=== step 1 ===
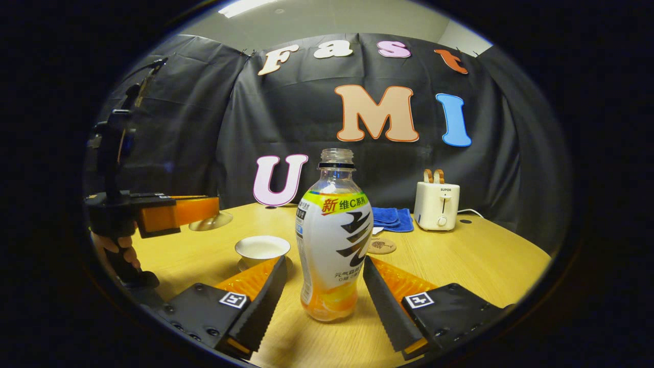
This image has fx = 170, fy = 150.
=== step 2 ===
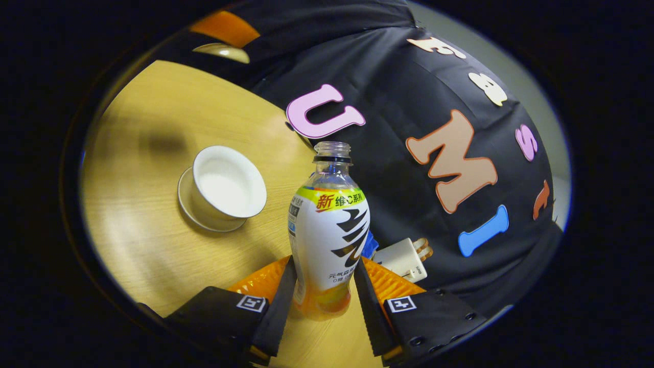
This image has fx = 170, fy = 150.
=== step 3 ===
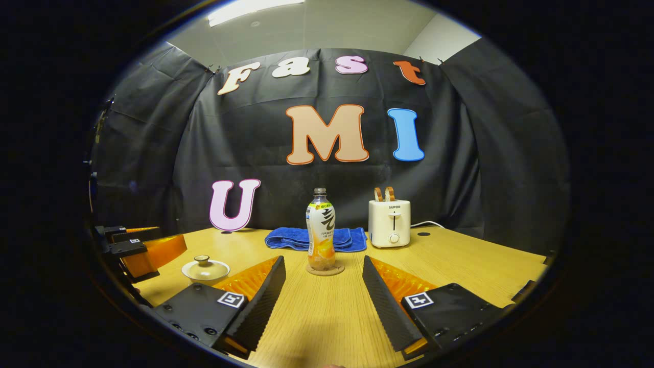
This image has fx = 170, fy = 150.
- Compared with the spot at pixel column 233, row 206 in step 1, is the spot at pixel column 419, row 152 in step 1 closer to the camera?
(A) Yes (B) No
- A
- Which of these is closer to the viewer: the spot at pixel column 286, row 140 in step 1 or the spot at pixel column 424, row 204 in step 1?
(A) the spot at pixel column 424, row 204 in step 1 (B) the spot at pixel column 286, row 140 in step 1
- A
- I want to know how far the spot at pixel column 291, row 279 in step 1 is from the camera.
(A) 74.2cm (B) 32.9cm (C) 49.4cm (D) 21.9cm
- D
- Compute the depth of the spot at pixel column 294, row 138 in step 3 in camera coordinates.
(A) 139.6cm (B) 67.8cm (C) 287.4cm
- B
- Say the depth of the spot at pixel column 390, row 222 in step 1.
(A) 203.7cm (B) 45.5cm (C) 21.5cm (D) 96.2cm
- B
